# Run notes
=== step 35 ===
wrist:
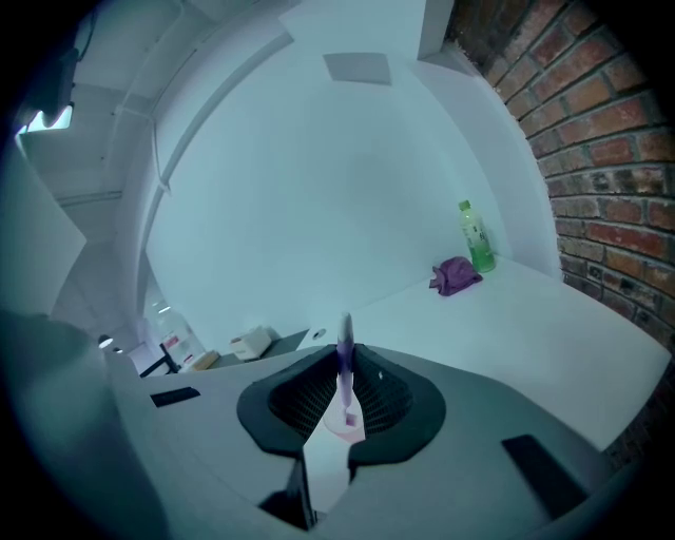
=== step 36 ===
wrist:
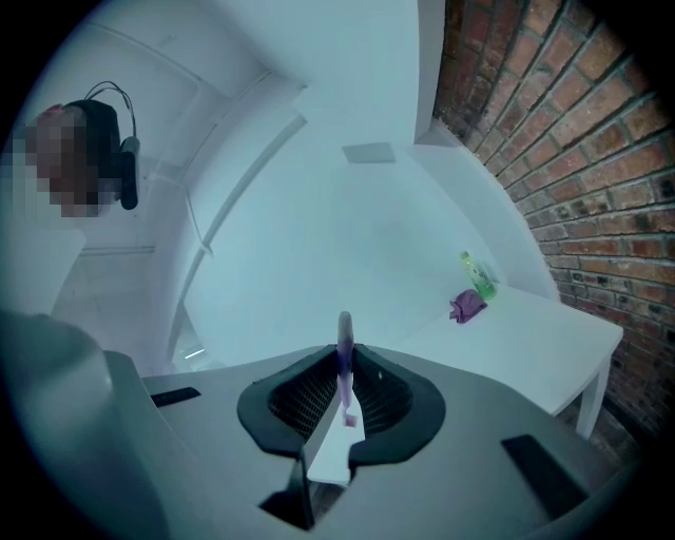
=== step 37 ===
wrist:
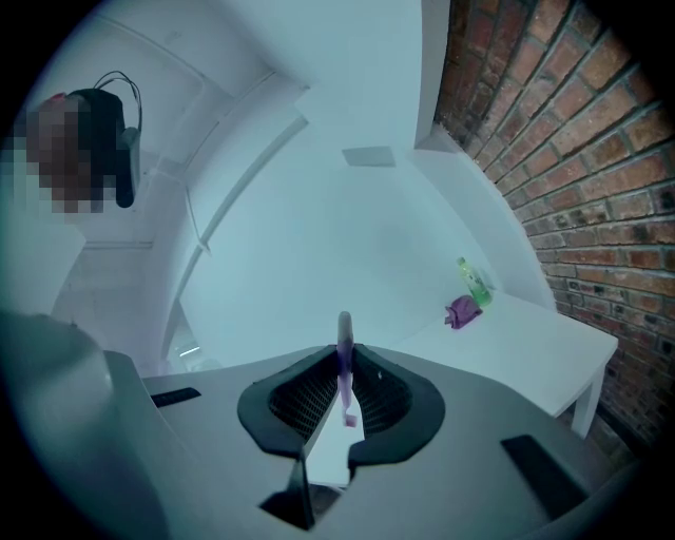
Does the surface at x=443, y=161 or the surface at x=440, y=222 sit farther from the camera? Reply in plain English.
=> Between the surface at x=440, y=222 and the surface at x=443, y=161, the one that lies farther from the camera is the surface at x=440, y=222.
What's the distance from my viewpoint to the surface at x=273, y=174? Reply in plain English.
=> The surface at x=273, y=174 appears at a camera distance of 84.9 cm.
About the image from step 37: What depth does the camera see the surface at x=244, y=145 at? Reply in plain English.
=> From the lens, the surface at x=244, y=145 is about 85.3 cm away.
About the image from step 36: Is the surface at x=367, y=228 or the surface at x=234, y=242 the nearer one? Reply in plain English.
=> Depth-wise, of the surface at x=367, y=228 and the surface at x=234, y=242, the nearer is the surface at x=367, y=228.
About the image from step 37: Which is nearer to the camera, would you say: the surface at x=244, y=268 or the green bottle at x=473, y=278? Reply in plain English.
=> Of the green bottle at x=473, y=278 and the surface at x=244, y=268, the one nearer the lens is the green bottle at x=473, y=278.
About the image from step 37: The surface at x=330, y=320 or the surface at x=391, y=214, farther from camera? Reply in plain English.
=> As for the surface at x=330, y=320 and the surface at x=391, y=214, the farther away is the surface at x=330, y=320.
